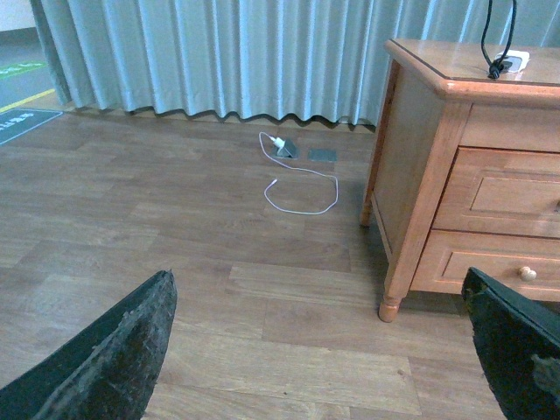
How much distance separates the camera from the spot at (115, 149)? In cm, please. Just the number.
144.1
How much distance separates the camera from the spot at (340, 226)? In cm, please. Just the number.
105.2
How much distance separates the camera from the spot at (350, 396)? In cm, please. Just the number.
61.5
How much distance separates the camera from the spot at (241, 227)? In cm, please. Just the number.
102.5
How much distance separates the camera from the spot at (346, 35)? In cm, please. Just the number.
153.2
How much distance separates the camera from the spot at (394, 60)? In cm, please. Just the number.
74.8
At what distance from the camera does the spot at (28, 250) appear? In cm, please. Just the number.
91.0
